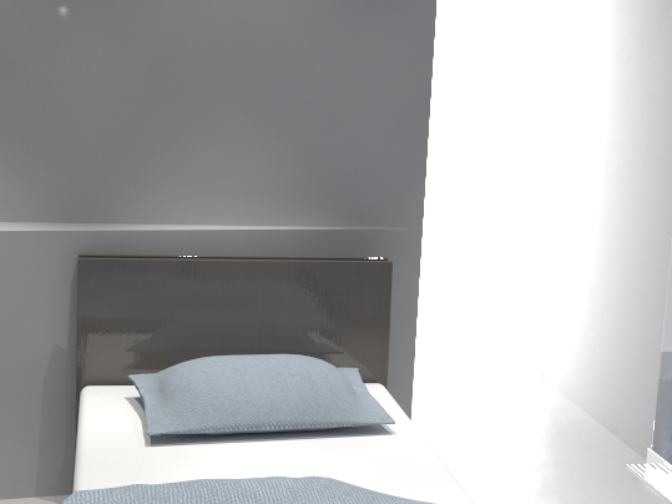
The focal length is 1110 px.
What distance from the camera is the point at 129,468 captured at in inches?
113

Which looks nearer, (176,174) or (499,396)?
(176,174)

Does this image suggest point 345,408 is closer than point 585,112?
Yes

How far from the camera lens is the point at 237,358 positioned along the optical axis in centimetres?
332

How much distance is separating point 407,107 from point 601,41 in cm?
132

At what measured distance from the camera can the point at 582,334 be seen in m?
4.90

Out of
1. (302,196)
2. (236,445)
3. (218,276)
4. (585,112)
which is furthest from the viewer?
(585,112)

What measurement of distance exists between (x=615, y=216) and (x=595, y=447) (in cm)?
94

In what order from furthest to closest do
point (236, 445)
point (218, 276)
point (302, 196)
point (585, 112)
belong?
1. point (585, 112)
2. point (302, 196)
3. point (218, 276)
4. point (236, 445)

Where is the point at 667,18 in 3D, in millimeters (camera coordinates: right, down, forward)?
(1245, -879, 4176)

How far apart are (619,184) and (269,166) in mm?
1592

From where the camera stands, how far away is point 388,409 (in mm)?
3442

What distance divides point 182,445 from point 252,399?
0.24 meters

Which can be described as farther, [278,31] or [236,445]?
[278,31]

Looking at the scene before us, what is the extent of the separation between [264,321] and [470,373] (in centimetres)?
195

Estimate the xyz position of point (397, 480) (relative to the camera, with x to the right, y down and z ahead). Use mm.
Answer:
(157, 591, 2893)

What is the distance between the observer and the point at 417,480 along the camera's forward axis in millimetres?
2900

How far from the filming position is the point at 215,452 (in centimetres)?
301

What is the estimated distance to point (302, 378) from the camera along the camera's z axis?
326cm

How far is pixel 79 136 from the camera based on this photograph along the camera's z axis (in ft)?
11.9

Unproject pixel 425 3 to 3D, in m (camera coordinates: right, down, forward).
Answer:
(0.31, -0.85, 3.77)

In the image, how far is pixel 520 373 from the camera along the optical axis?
5.39 m

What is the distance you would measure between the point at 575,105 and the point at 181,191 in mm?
2079
